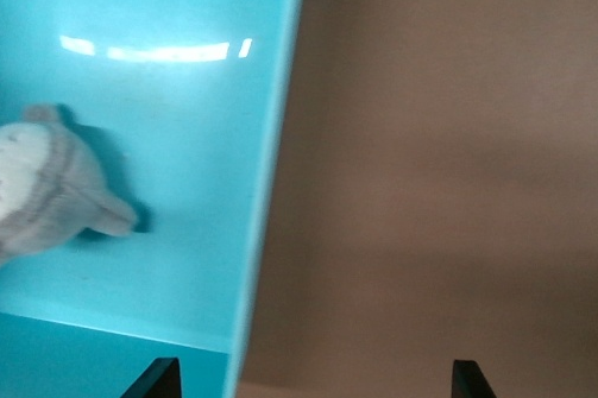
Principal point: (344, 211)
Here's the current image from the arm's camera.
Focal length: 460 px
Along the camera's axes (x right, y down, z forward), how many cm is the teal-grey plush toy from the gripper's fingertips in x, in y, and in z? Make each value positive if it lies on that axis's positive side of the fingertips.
(-18.2, -8.0, 11.8)

